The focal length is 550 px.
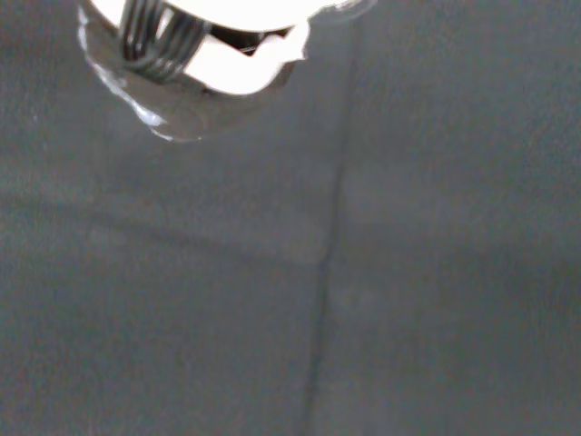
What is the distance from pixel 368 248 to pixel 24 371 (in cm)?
17.1

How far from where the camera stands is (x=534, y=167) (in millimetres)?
340

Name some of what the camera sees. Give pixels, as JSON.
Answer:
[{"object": "weighing funnel", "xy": [173, 114]}]

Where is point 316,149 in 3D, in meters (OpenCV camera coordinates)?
(0.013, -0.038, 0.303)

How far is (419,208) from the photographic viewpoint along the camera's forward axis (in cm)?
31.0

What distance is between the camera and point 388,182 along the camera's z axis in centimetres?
30.9

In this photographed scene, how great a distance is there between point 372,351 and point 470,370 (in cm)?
5.5

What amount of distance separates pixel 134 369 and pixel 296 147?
0.14m

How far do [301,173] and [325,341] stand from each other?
3.47 inches

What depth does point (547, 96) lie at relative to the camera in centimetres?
35.9

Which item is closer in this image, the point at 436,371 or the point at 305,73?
the point at 436,371

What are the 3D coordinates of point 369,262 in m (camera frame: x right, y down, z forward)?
(0.040, 0.023, 0.292)

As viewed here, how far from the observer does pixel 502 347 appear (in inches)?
11.78

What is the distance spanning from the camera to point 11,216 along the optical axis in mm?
252

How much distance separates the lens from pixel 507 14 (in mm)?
370

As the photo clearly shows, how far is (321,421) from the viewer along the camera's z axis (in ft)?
0.86

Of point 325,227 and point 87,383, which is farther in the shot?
point 325,227

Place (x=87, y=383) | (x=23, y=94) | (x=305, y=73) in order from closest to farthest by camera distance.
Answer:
(x=87, y=383)
(x=23, y=94)
(x=305, y=73)
